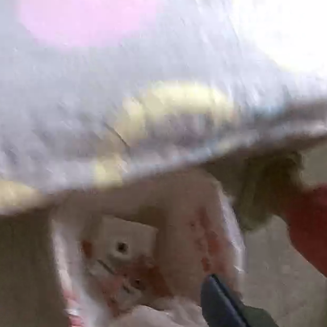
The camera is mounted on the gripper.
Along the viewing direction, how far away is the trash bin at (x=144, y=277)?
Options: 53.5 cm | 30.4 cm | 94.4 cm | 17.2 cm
53.5 cm
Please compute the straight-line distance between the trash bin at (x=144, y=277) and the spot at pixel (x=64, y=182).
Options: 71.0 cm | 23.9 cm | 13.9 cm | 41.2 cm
41.2 cm
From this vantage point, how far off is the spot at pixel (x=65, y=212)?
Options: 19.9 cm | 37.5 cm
37.5 cm
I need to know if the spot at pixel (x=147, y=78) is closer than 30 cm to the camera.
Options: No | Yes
Yes
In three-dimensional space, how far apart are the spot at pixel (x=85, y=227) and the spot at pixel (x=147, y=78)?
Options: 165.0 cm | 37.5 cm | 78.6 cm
37.5 cm
